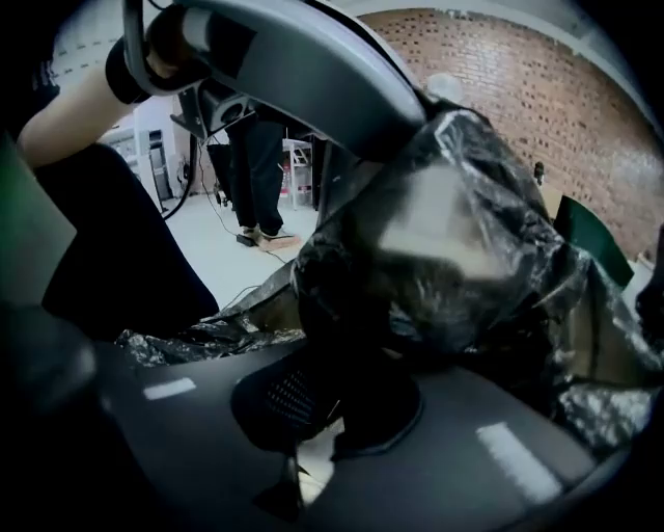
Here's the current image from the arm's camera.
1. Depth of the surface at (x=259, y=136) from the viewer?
about 611 mm
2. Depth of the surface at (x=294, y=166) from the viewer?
about 1528 mm
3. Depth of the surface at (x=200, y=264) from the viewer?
about 749 mm
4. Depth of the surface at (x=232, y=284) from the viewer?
about 636 mm
